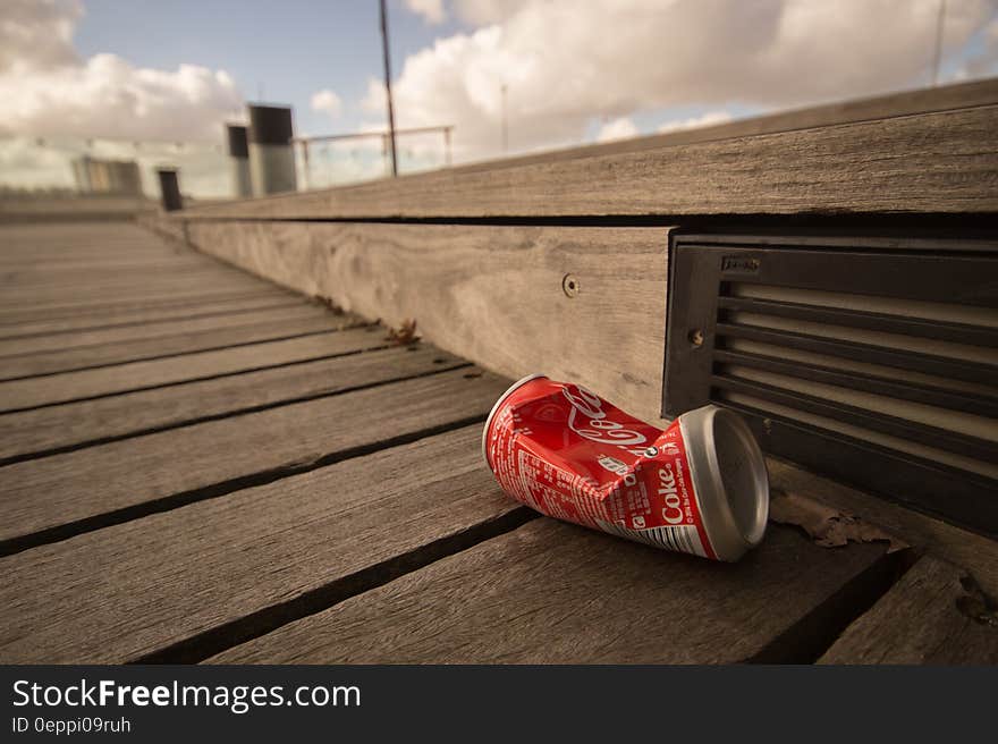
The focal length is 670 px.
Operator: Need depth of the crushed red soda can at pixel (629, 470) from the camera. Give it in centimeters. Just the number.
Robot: 22.9
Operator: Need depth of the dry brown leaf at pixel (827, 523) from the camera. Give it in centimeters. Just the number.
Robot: 24.8
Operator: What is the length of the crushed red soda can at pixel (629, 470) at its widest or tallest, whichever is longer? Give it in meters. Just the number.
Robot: 0.106
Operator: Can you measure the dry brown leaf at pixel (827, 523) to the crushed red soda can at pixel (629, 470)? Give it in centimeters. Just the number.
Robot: 8.3
